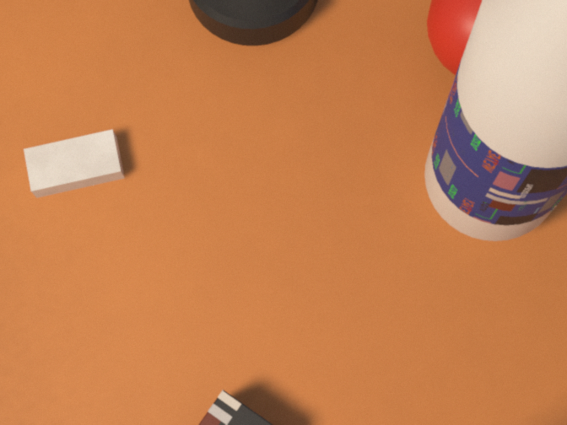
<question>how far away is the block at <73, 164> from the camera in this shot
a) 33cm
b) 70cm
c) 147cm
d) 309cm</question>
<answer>b) 70cm</answer>
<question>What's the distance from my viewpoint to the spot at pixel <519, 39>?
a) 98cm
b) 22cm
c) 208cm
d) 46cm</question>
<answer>d) 46cm</answer>
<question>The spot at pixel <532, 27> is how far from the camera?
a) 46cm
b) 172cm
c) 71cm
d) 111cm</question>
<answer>a) 46cm</answer>
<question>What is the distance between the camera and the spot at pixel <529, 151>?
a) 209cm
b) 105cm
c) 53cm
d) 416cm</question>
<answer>c) 53cm</answer>
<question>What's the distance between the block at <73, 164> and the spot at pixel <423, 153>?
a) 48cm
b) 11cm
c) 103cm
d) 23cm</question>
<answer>d) 23cm</answer>
